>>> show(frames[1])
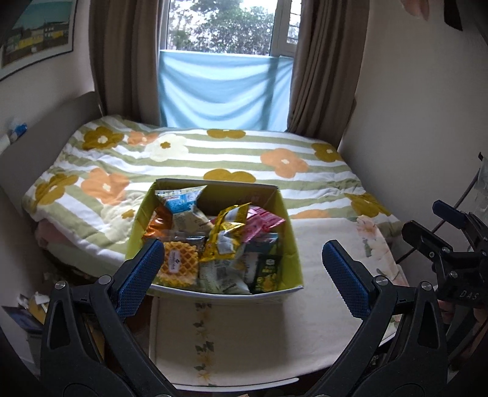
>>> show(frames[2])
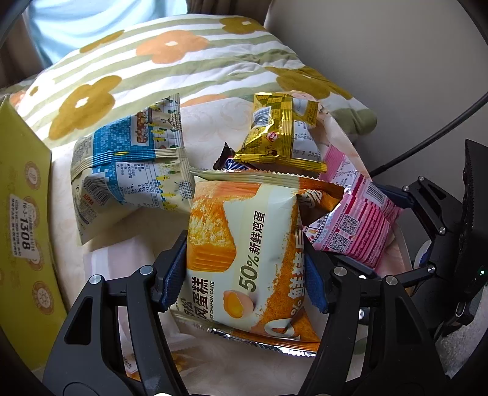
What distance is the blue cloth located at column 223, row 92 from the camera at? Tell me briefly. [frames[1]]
Around 138.7cm.
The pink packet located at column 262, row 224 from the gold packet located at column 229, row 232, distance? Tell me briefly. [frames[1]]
Best guess: 8.6cm.
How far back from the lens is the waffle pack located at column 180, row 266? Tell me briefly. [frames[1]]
Roughly 29.7cm from the viewpoint.
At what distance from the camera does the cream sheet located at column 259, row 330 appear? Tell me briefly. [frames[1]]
About 29.9cm from the camera.
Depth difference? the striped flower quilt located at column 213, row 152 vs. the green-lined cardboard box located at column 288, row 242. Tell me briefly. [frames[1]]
About 72.8cm.
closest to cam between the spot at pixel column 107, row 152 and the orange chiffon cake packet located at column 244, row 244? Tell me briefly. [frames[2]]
Pretty sure it's the orange chiffon cake packet located at column 244, row 244.
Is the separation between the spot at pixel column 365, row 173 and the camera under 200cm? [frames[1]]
Yes.
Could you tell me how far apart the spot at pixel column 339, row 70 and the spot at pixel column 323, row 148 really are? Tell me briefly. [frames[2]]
That's roughly 66.1cm.
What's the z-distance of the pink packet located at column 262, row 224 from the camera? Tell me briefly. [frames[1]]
About 37.0cm from the camera.
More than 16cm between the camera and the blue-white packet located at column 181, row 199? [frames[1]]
Yes.
